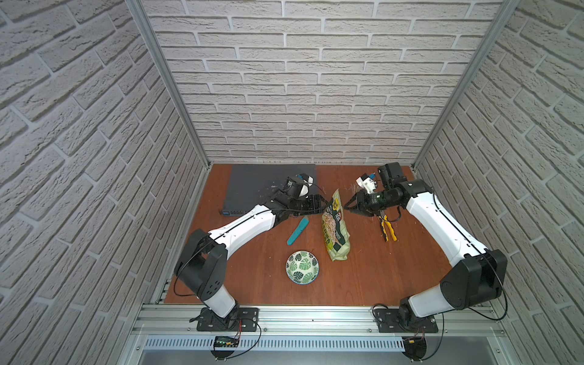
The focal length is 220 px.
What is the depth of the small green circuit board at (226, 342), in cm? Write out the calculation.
Opposite edges: (213, 342), (239, 342)
Real size ≈ 9.0 cm
Size in pixels = 239 - 213 = 26 px
Depth = focal length × real size / size in pixels = 220 × 9.0 / 26 = 76.2 cm
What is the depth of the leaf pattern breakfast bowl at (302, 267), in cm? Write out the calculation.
Opposite edges: (285, 267), (319, 267)
Real size ≈ 12.8 cm
Size in pixels = 319 - 285 = 34 px
Depth = focal length × real size / size in pixels = 220 × 12.8 / 34 = 82.8 cm
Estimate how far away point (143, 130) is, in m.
0.77
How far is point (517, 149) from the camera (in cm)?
68.1
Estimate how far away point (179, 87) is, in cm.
93.6
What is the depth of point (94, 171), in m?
0.58
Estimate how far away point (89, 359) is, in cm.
58.5
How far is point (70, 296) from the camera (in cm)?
52.8
